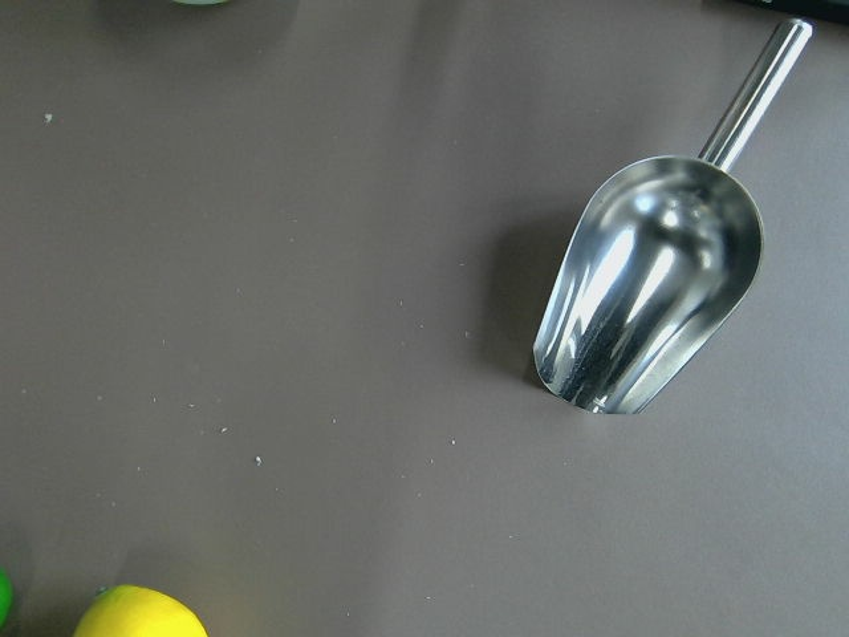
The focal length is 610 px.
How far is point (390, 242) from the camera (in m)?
0.376
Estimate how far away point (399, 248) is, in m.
0.375
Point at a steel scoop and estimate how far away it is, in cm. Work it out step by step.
Location: (661, 259)
Edge pixels: (586, 409), (777, 26)
Span in the image = sqrt((777 - 586)**2 + (409 - 26)**2) = 428 px
Physical span ~ 23.5 cm
Distance = focal length * physical span / span in the image = 610 * 23.5 / 428 = 33.5 cm
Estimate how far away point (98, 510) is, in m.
0.355
